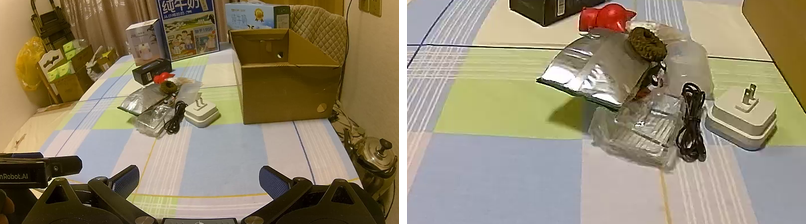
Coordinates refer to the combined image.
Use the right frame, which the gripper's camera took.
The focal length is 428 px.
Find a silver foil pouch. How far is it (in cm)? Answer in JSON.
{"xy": [593, 70], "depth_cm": 39.9}
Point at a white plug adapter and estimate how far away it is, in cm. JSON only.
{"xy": [742, 119], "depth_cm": 41.2}
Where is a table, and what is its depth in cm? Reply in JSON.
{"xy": [518, 182], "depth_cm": 35.3}
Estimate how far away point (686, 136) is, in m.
0.409
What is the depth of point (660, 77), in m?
0.458
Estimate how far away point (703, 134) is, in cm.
43.3
